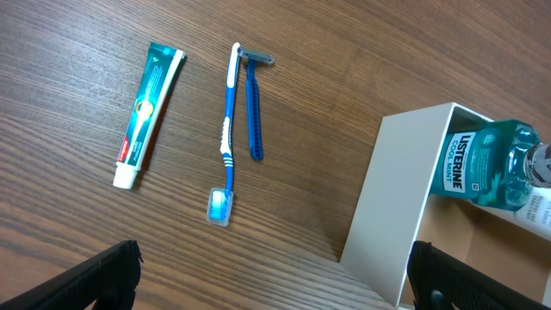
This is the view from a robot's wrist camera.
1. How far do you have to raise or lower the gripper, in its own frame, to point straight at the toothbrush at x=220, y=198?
It's 90 millimeters down.
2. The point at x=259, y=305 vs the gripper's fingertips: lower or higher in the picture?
In the picture, the point at x=259, y=305 appears lower than the gripper's fingertips.
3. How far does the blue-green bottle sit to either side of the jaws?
Roughly 175 millimeters right.
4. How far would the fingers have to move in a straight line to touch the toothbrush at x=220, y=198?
About 195 millimeters straight-line.
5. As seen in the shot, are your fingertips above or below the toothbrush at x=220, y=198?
In the shot, the fingertips are below the toothbrush at x=220, y=198.
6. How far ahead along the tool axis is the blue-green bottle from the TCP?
126 millimeters in the pointing direction.
